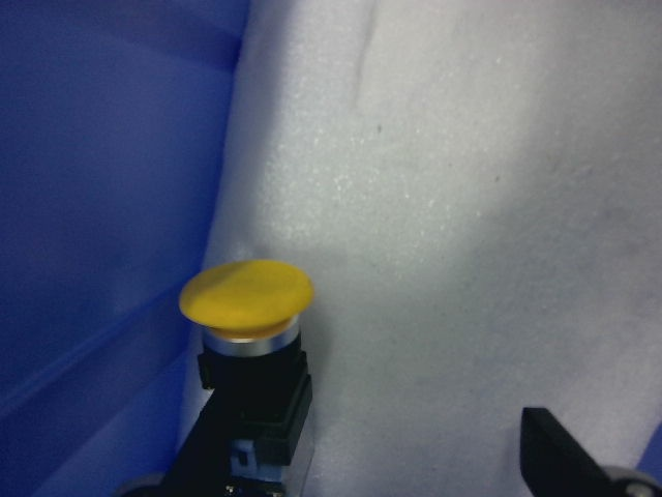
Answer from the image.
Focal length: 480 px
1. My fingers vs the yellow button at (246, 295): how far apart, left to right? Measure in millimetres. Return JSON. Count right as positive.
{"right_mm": -37}
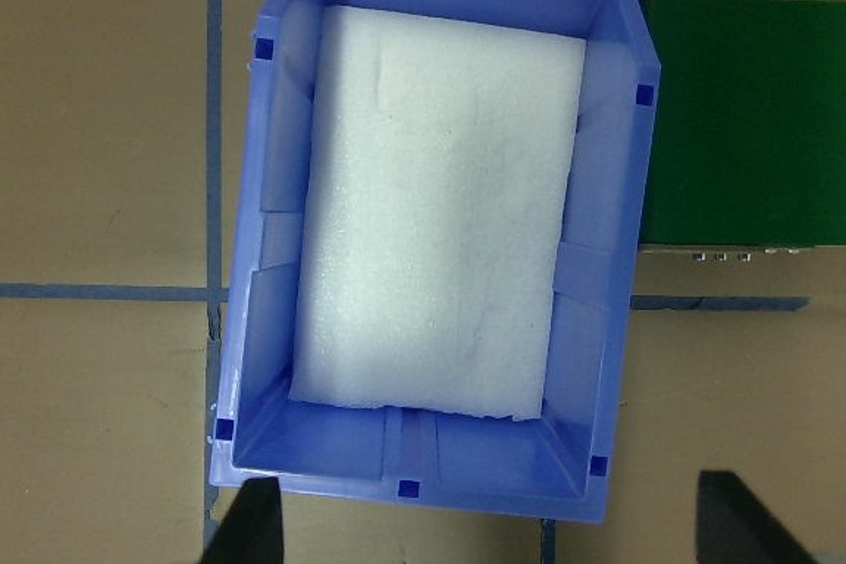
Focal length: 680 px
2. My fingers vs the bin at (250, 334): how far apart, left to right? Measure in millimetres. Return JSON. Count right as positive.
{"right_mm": -106}
